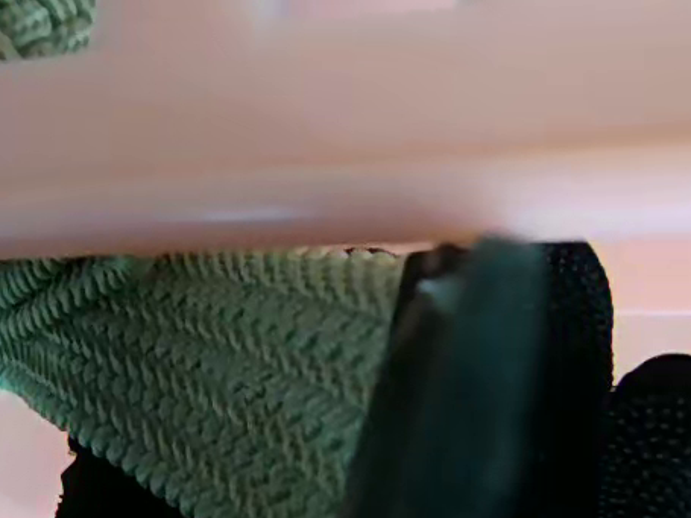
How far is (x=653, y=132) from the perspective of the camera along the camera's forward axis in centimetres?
4.6

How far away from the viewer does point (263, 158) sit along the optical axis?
1.94 inches

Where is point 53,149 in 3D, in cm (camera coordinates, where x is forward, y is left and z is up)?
(5.2, 1.9, 0.7)

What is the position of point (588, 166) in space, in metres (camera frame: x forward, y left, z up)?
(0.046, -0.012, 0.005)

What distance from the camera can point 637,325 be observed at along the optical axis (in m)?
0.17

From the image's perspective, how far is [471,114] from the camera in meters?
0.05

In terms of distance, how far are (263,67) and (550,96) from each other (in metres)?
0.02

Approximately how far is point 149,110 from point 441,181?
1.9 centimetres

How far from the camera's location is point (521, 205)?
0.156 ft

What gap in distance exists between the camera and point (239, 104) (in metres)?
0.05

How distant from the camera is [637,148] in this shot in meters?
0.04

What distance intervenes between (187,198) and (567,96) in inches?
0.86

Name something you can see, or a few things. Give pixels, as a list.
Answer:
- rolled pale green braided belt (225, 388)

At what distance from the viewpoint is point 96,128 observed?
52mm
